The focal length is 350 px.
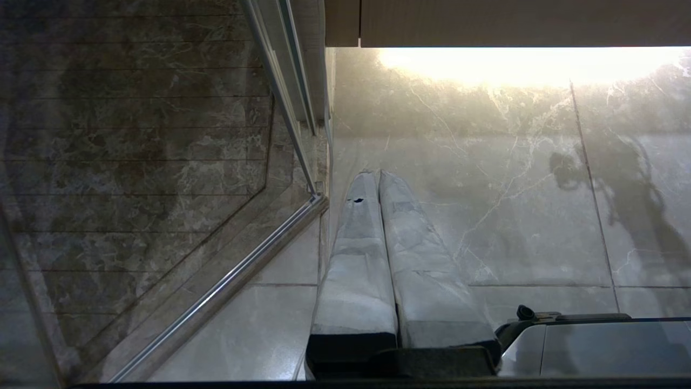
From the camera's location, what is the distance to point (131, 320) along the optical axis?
2.259ft

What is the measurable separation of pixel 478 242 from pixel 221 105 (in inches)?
26.31

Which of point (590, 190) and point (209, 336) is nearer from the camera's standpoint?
point (209, 336)

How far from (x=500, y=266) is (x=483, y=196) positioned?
152mm

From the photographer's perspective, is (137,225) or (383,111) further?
(383,111)

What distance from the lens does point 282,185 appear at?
76.3 centimetres

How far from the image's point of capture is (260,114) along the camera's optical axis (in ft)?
2.735

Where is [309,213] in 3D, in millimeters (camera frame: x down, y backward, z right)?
(28, -731, -77)

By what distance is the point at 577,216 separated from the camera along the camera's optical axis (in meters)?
0.752

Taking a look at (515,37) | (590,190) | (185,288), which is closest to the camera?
(515,37)

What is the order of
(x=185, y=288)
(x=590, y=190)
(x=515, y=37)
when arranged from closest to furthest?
(x=515, y=37)
(x=185, y=288)
(x=590, y=190)

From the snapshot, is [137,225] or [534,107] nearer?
[137,225]

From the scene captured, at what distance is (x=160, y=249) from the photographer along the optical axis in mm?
720

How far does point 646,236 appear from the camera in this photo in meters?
0.737

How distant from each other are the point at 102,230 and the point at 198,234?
210mm

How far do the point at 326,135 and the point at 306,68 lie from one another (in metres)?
0.203

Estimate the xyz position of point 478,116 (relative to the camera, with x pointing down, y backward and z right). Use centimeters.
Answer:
(-19.6, -82.9, 31.0)

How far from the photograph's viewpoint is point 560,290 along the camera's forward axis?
2.321 feet

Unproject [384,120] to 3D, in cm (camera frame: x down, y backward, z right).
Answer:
(-18.6, -83.2, 9.0)

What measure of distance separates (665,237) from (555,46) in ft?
1.563

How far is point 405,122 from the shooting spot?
0.828 metres

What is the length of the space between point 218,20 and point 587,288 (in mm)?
1070

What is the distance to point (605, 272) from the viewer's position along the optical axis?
2.351 ft
